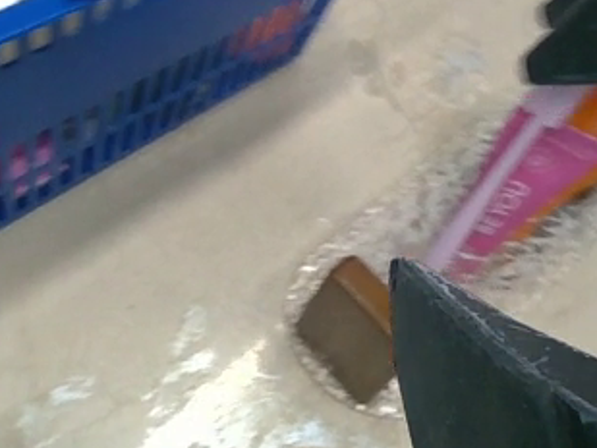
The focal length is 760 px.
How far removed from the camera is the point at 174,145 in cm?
49.9

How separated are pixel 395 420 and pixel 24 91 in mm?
273

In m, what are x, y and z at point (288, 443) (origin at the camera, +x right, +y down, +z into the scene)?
(-0.006, 0.118, 0.423)

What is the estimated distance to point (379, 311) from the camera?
381 mm

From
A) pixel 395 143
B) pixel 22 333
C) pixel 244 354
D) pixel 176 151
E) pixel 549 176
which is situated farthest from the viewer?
pixel 395 143

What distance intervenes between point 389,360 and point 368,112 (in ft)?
0.736

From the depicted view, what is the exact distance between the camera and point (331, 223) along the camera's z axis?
1.644 ft

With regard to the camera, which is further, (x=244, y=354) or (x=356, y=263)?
(x=244, y=354)

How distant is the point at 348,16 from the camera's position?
23.87 inches

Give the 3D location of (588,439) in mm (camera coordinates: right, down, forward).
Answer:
(27, 20, 77)

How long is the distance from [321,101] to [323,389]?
0.700ft

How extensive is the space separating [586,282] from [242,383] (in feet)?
0.818

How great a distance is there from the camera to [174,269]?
1.493 ft

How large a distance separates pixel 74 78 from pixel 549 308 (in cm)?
33.7

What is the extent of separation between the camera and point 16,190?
1.335 feet

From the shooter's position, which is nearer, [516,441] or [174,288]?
[516,441]

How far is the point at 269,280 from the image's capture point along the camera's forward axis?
46.8 cm

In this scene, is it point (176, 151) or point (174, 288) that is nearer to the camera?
point (174, 288)

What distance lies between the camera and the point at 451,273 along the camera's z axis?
44.9 cm

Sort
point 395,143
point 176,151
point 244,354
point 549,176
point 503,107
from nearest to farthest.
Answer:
point 549,176 < point 244,354 < point 176,151 < point 395,143 < point 503,107

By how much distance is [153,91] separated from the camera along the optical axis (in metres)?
0.432

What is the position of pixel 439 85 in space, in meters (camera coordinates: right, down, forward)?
(0.108, -0.108, 0.591)

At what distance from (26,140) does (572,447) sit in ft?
1.091
